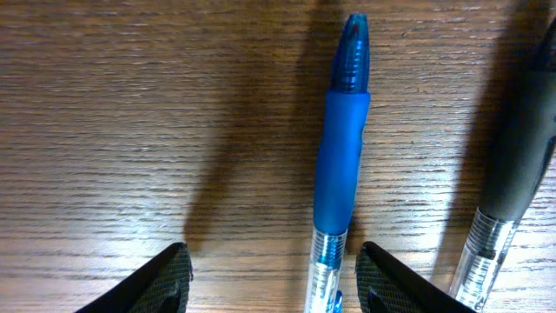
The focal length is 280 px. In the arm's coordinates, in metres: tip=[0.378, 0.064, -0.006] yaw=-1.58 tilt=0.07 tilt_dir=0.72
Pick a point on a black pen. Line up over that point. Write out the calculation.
Black pen: pixel (512, 174)
Spot straight below the gripper: (276, 249)
Gap right in the image ~ 0.064 m
Gap up in the image ~ 0.036 m
Image right, in the arm's axes = (cos(yaw), sin(yaw)) = (cos(-1.58), sin(-1.58)) = (-0.009, -1.000)
Image up, in the arm's axes = (-sin(yaw), cos(yaw)) = (1.000, -0.009)
Move = gap right * image right + gap up * image up = 0.064 * (-0.009, -1.000) + 0.036 * (1.000, -0.009) = (0.035, -0.064) m
Goal = tip + move = (0.378, 0.064) + (0.035, -0.064) = (0.413, 0.000) m
Distance to move = sqrt(0.035**2 + (-0.064)**2) = 0.073 m
Lined up already (within 0.02 m)? 0.073 >= 0.02, so no
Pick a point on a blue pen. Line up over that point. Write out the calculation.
Blue pen: pixel (341, 165)
Spot straight below the gripper: (276, 249)
Gap right in the image ~ 0.018 m
Gap up in the image ~ 0.038 m
Image right, in the arm's axes = (cos(yaw), sin(yaw)) = (cos(-1.58), sin(-1.58)) = (-0.009, -1.000)
Image up, in the arm's axes = (-sin(yaw), cos(yaw)) = (1.000, -0.009)
Move = gap right * image right + gap up * image up = 0.018 * (-0.009, -1.000) + 0.038 * (1.000, -0.009) = (0.038, -0.018) m
Goal = tip + move = (0.378, 0.064) + (0.038, -0.018) = (0.416, 0.046) m
Distance to move = sqrt(0.038**2 + (-0.018)**2) = 0.042 m
Lined up already (within 0.02 m)? 0.042 >= 0.02, so no
